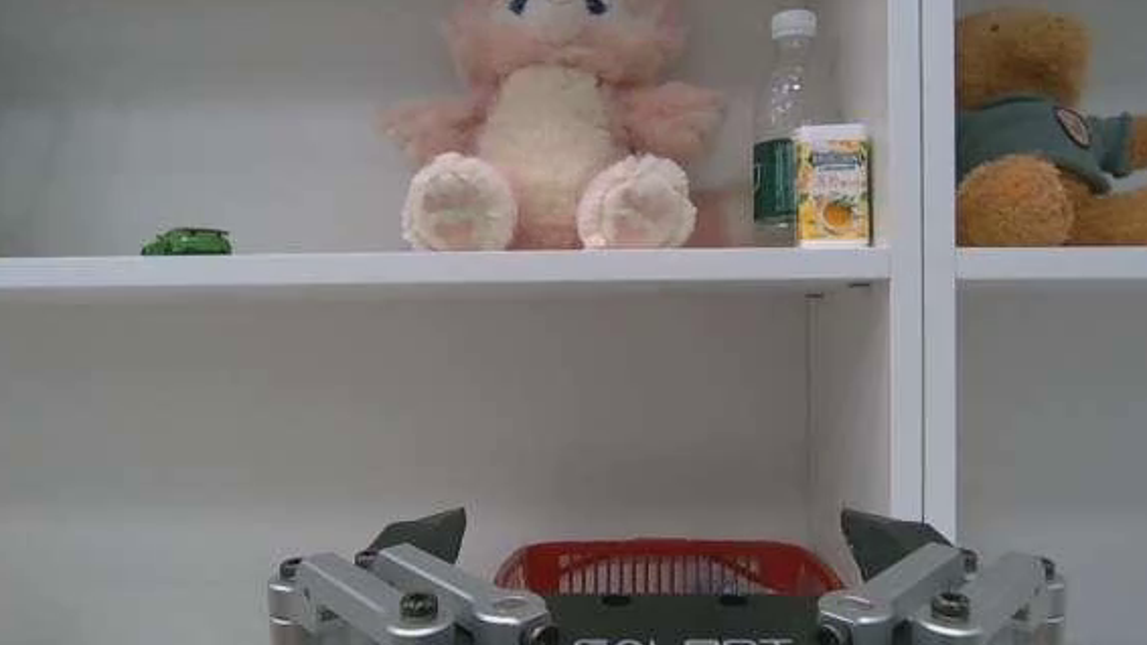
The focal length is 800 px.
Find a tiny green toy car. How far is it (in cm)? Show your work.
Position in the image: (177, 240)
Edge pixels: (153, 241), (230, 241)
Apparent size = 230 - 153 = 77 px
True size ≈ 5.0 cm
Distance from the camera = focal length · true size / apparent size = 800 · 5.0 / 77 = 51.9 cm
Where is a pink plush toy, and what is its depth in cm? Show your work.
Position in the image: (566, 145)
Edge pixels: (434, 101), (720, 97)
Apparent size = √((720 - 434)² + (101 - 97)²) = 286 px
True size ≈ 20.9 cm
Distance from the camera = focal length · true size / apparent size = 800 · 20.9 / 286 = 58.5 cm
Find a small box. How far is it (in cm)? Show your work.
Position in the image: (831, 153)
Edge pixels: (798, 186), (869, 184)
Apparent size = √((869 - 798)² + (186 - 184)²) = 71 px
True size ≈ 4.3 cm
Distance from the camera = focal length · true size / apparent size = 800 · 4.3 / 71 = 48.5 cm
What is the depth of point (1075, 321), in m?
0.686
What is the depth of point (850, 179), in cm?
48.7
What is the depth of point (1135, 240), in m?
0.510
